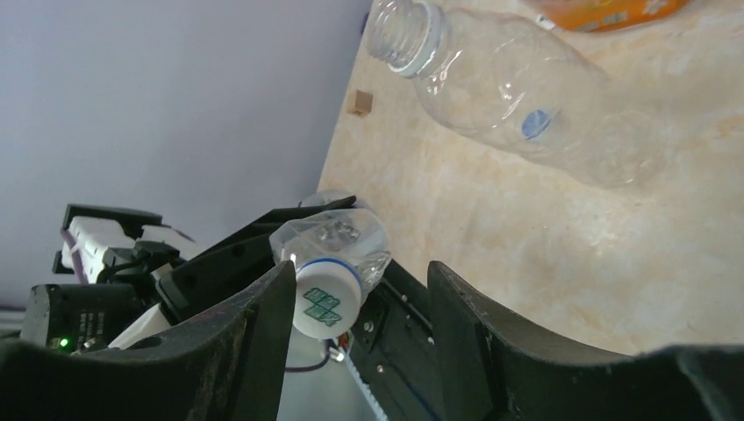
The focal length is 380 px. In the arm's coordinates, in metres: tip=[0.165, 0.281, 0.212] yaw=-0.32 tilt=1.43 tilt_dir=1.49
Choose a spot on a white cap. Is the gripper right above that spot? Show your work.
White cap: at (329, 284)
Spot straight below the gripper: (623, 311)
Offset right in the picture: about -0.009 m
Offset up in the picture: about -0.006 m (as if seen from straight overhead; perspective puts the point's pixel above the landing spot)
Picture right, in the arm's axes = (cos(yaw), sin(yaw)) = (cos(-0.32), sin(-0.32)) = (0.949, -0.315)
Picture up, in the arm's axes = (-sin(yaw), cos(yaw)) = (0.315, 0.949)
Move = offset right * picture right + offset up * picture up = -0.009 * (0.949, -0.315) + (-0.006) * (0.315, 0.949) = (-0.010, -0.003) m
Target = tip + move = (0.165, 0.281) + (-0.010, -0.003) = (0.155, 0.278) m
Length of the move = sqrt((-0.010)^2 + (-0.003)^2) = 0.010 m
Lined up (within 0.02 m)? 0.010 < 0.02, so yes
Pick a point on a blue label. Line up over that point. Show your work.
Blue label: at (535, 123)
Spot straight below the gripper: (623, 311)
Offset right in the picture: about 0.042 m (as if seen from straight overhead; perspective puts the point's pixel left of the landing spot)
Offset up in the picture: about 0.072 m
Picture right, in the arm's axes = (cos(yaw), sin(yaw)) = (cos(-0.32), sin(-0.32)) = (0.949, -0.315)
Picture up, in the arm's axes = (-sin(yaw), cos(yaw)) = (0.315, 0.949)
Move = offset right * picture right + offset up * picture up = 0.042 * (0.949, -0.315) + 0.072 * (0.315, 0.949) = (0.063, 0.055) m
Target = tip + move = (0.165, 0.281) + (0.063, 0.055) = (0.228, 0.336) m
Length of the move = sqrt(0.063^2 + 0.055^2) = 0.084 m
Lined up already (within 0.02 m)? 0.084 >= 0.02, so no
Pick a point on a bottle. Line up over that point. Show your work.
Bottle: at (510, 88)
Spot straight below the gripper: (623, 311)
Offset right in the picture: about 0.047 m (as if seen from straight overhead; perspective puts the point's pixel left of the landing spot)
Offset up in the picture: about 0.078 m
Picture right, in the arm's axes = (cos(yaw), sin(yaw)) = (cos(-0.32), sin(-0.32)) = (0.949, -0.315)
Picture up, in the arm's axes = (-sin(yaw), cos(yaw)) = (0.315, 0.949)
Move = offset right * picture right + offset up * picture up = 0.047 * (0.949, -0.315) + 0.078 * (0.315, 0.949) = (0.069, 0.059) m
Target = tip + move = (0.165, 0.281) + (0.069, 0.059) = (0.234, 0.340) m
Length of the move = sqrt(0.069^2 + 0.059^2) = 0.091 m
Lined up already (within 0.02 m)? 0.091 >= 0.02, so no
